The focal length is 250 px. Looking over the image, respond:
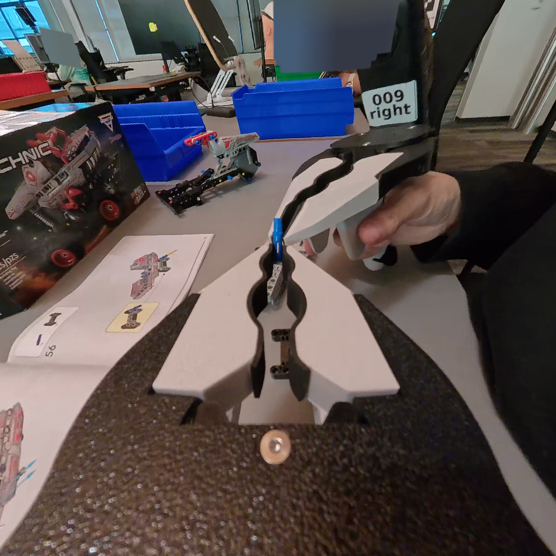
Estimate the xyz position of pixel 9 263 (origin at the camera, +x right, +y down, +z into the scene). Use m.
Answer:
(-0.258, -0.014, 0.242)

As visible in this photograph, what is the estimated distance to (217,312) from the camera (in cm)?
8.8

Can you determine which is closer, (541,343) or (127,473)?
(127,473)

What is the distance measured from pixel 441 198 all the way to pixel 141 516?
0.798ft

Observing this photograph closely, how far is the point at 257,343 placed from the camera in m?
0.077

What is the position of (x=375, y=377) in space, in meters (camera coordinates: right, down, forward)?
(0.026, 0.027, 0.068)

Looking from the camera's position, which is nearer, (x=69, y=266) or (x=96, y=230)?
(x=69, y=266)

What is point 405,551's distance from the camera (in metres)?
0.039

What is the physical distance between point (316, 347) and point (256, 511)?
0.041 metres

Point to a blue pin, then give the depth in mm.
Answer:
[278, 232], 139 mm

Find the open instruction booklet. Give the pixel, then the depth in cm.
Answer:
[123, 292], 26.4 cm

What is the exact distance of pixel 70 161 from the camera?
0.295 metres

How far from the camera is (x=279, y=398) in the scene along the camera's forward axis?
0.179m

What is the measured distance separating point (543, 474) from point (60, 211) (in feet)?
1.496

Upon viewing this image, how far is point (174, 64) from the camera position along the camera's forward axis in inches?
162.44

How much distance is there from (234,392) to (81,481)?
0.111ft

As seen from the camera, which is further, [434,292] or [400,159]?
[434,292]

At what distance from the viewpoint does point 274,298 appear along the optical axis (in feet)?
0.765

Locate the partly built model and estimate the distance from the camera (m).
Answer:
[221,166], 0.419 m

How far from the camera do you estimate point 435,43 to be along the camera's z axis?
3.291 feet
